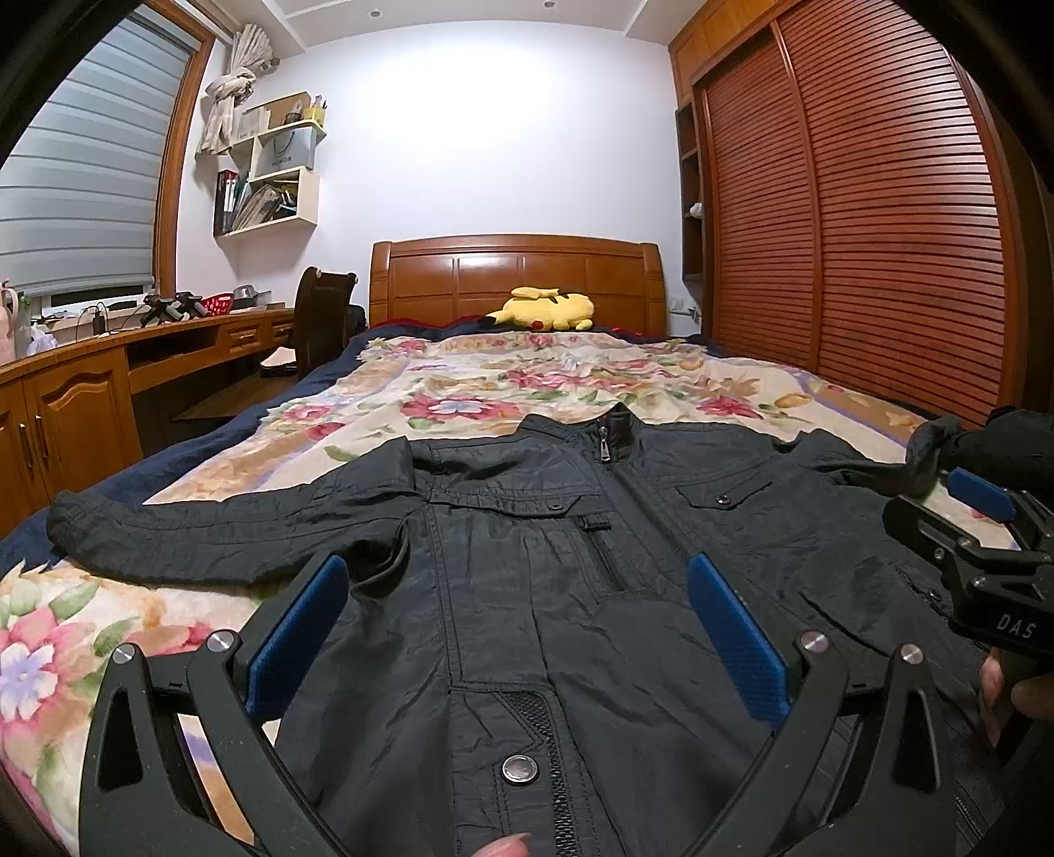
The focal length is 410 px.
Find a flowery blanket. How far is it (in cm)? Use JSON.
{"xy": [433, 397], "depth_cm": 76.6}
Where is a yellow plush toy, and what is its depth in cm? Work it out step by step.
Position in the image: (532, 308)
Opposite edges: (503, 306), (592, 312)
Apparent size = √((592 − 503)² + (312 − 306)²) = 89 px
Real size ≈ 37.5 cm
Depth = focal length × real size ÷ apparent size = 410 × 37.5 ÷ 89 = 172.8 cm
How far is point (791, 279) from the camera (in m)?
1.032
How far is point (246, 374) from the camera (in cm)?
145.0
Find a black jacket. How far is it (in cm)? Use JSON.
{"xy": [518, 611], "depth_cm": 23.0}
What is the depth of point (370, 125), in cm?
153.3
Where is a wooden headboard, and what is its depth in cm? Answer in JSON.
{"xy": [437, 281], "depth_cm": 176.0}
